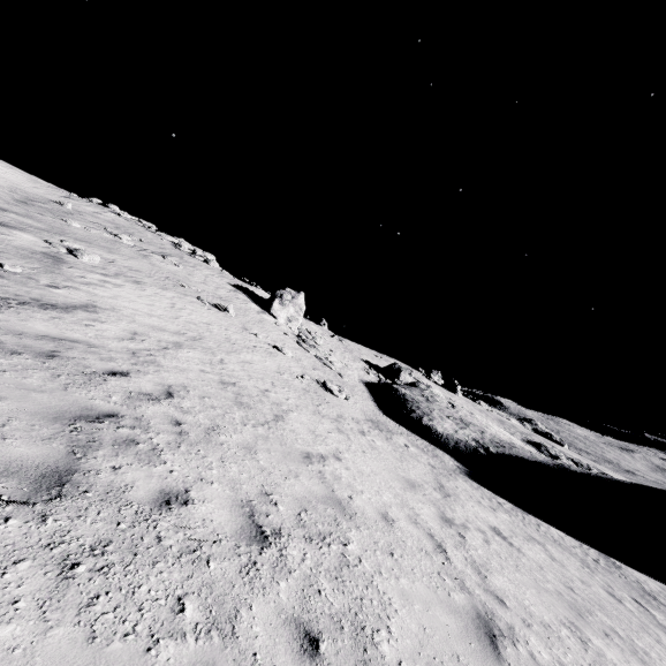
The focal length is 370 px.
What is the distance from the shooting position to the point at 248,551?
398 centimetres

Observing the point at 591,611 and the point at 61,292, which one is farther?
the point at 61,292

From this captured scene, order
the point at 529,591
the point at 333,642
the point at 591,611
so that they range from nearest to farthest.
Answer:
the point at 333,642
the point at 529,591
the point at 591,611

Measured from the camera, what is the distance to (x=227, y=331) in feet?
61.1

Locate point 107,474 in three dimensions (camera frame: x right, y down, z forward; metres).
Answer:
(-2.47, 1.55, 4.11)

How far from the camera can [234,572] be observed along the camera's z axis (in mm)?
3587

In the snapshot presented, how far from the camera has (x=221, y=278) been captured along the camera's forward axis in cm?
3267

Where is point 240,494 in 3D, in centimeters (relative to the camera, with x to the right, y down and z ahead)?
(-125, 218, 504)

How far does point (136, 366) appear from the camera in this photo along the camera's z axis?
839 cm

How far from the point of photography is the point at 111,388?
6422 mm

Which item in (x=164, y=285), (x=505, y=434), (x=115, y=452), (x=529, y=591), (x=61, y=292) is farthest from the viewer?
(x=505, y=434)

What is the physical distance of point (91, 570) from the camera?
287 cm

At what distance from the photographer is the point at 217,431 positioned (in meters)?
6.85

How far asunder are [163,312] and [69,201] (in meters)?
25.7

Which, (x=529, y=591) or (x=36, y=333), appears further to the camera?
(x=36, y=333)

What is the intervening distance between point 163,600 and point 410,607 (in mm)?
2869

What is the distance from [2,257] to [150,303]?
193 inches

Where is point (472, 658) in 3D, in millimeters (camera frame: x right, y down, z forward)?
(1482, 3440, 4022)

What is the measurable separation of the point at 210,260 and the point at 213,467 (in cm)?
3412

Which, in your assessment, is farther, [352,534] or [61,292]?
[61,292]

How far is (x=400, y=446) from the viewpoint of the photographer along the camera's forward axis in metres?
15.8

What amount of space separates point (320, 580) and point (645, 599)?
1376cm

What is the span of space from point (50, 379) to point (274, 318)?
24006mm
